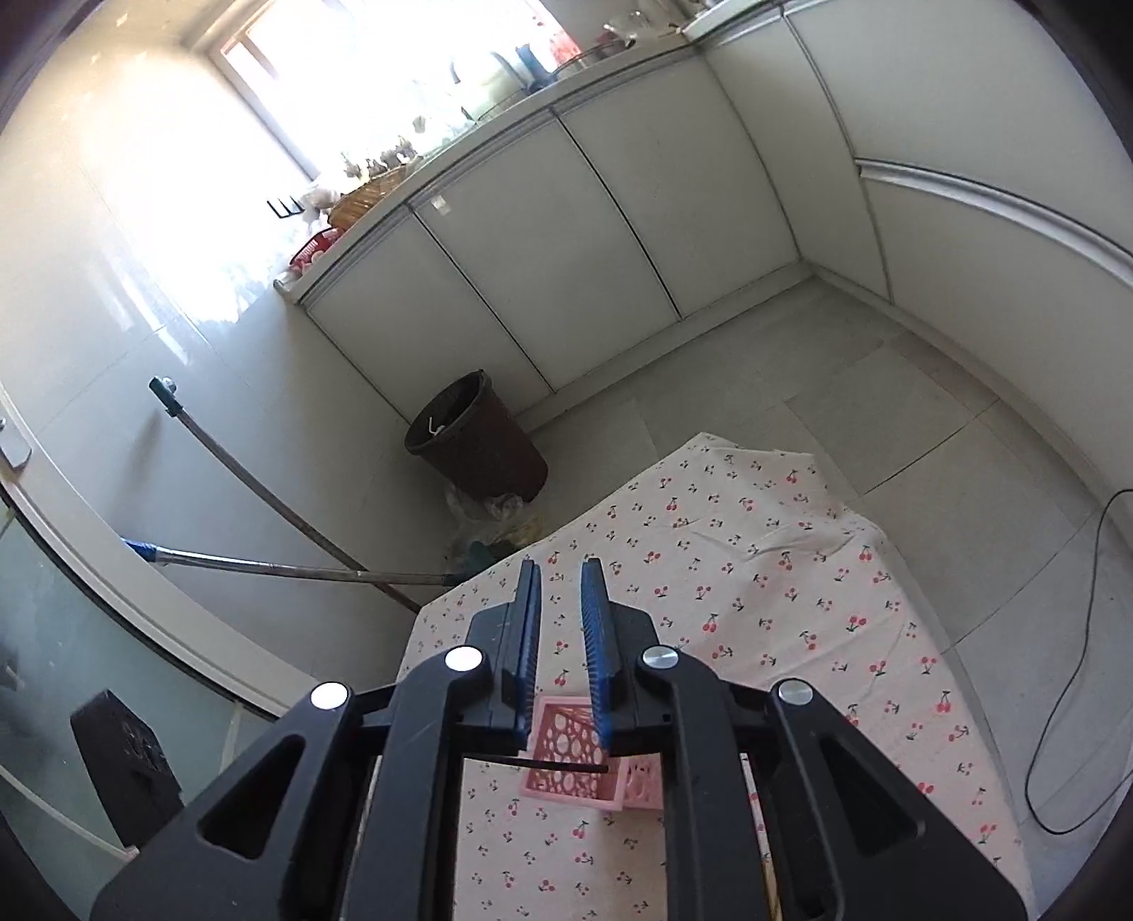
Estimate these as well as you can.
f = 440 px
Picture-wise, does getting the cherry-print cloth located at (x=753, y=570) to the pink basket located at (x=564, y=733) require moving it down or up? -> Down
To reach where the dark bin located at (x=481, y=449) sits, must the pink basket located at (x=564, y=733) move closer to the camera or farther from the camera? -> Farther
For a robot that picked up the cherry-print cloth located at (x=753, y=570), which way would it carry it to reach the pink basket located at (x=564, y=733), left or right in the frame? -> Left
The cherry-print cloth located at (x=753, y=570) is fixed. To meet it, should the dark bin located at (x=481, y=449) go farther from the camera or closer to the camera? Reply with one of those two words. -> Closer
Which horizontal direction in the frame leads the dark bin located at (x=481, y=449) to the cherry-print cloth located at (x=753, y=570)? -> Right
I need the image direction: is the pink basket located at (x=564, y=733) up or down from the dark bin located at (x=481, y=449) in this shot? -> Down
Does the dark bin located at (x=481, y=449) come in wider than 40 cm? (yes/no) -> No
